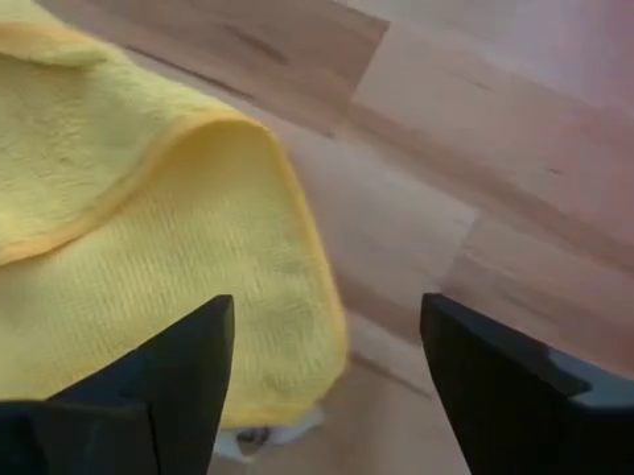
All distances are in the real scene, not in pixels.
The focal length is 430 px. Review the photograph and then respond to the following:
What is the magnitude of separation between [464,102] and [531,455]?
99mm

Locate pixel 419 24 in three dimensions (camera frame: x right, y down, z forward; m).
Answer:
(0.032, -0.067, 0.138)

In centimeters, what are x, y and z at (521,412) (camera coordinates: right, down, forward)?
(3.2, 2.8, 7.0)

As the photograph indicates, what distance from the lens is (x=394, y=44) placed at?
13.7 cm

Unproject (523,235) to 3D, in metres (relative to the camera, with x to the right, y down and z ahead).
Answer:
(0.058, -0.001, 0.126)

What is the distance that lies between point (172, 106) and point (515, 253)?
10.9 cm

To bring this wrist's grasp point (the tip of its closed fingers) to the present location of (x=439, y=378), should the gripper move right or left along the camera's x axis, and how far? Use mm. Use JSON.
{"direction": "right", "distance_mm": 24}

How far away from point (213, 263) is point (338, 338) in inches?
1.70

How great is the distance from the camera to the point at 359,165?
0.132m

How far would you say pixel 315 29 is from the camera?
140 mm

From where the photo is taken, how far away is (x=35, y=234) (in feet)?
0.425

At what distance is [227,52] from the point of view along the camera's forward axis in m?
0.141

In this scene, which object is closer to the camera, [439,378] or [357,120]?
[439,378]

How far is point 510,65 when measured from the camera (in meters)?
0.134

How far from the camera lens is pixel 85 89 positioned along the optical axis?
0.134 m

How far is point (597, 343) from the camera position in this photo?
4.73 inches

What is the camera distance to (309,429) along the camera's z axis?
122mm

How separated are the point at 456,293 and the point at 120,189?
0.105 meters

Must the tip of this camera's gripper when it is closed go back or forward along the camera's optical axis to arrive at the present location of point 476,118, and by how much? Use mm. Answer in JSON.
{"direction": "forward", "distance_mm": 22}

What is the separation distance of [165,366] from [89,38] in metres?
0.123

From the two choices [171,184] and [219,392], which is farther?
[171,184]

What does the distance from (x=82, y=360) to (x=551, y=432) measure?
12.3 cm

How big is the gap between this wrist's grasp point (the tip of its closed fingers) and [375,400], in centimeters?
3.2

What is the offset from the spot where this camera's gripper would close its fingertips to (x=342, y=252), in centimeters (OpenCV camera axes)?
(0.4, -1.5, 1.9)

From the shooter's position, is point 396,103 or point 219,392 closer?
point 219,392
